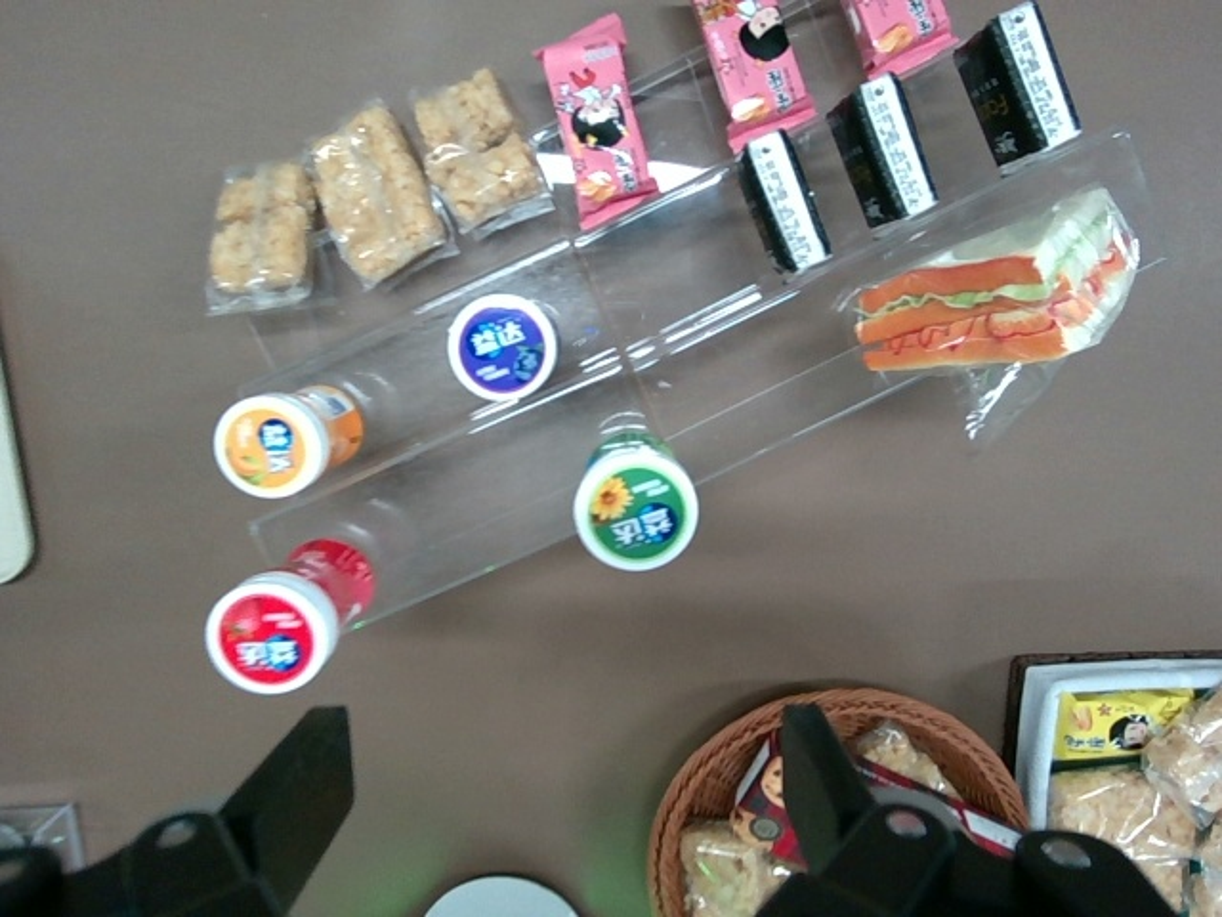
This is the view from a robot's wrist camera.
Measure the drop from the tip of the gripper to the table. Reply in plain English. I'd estimate 0.41 meters.
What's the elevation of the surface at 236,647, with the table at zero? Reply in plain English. It's 0.23 meters up.
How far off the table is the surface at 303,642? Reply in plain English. Its height is 0.23 meters.
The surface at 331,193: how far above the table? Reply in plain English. Its height is 0.03 meters.
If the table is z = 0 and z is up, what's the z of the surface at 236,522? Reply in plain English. It's 0.00 meters up.
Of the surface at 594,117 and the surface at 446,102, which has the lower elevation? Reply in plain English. The surface at 446,102 is lower.
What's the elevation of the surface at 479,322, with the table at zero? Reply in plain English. It's 0.16 meters up.
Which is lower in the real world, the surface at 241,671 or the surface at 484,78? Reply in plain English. The surface at 484,78 is lower.
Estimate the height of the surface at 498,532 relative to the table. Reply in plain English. Its height is 0.00 meters.
